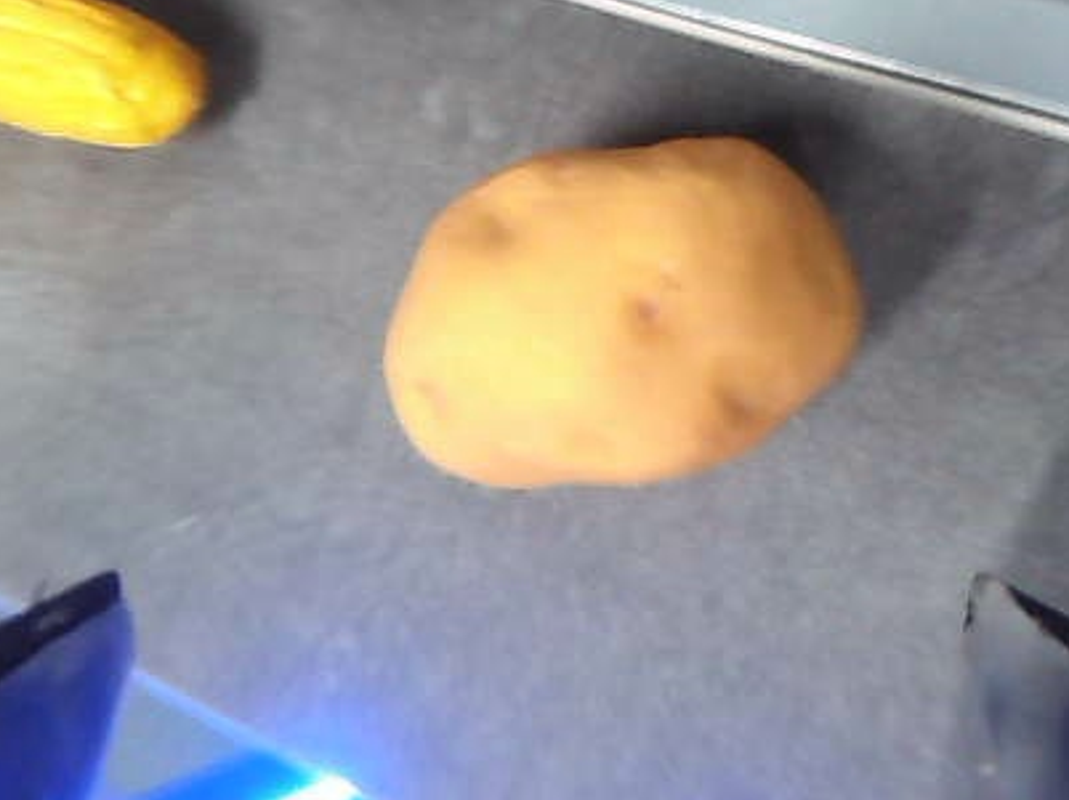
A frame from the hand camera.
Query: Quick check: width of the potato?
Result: Around 0.059 m across.
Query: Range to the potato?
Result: I'd estimate 0.199 m.
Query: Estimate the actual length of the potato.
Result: I make the potato about 0.088 m.
